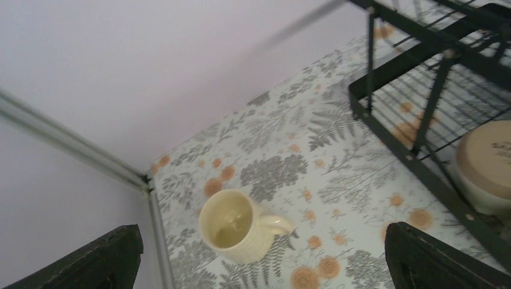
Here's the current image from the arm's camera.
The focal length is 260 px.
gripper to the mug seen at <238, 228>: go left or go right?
left

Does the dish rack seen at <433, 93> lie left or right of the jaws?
right

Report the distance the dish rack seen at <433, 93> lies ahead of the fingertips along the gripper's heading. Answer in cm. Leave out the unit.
18

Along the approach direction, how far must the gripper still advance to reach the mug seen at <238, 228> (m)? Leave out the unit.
0.27

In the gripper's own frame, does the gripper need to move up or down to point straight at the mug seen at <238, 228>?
down

